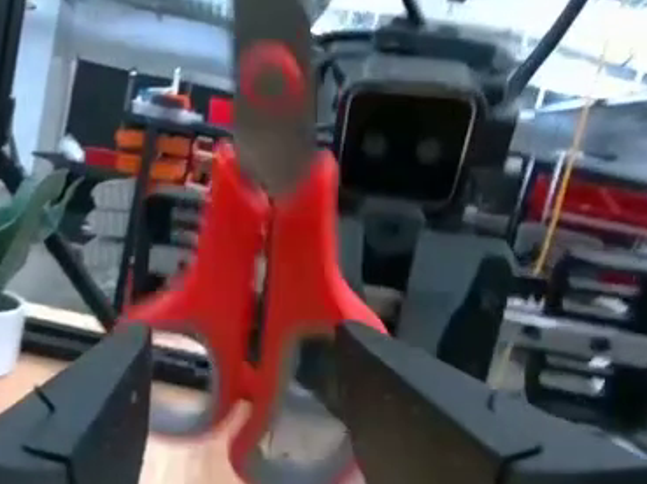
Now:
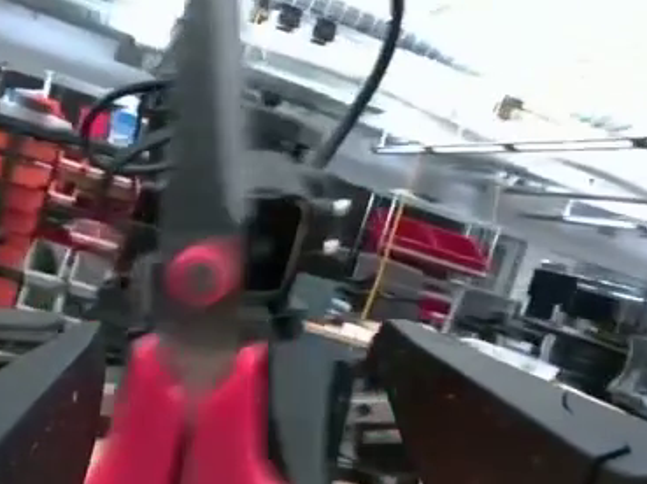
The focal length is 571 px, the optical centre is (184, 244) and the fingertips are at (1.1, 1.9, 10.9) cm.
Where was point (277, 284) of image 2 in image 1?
[445, 195]
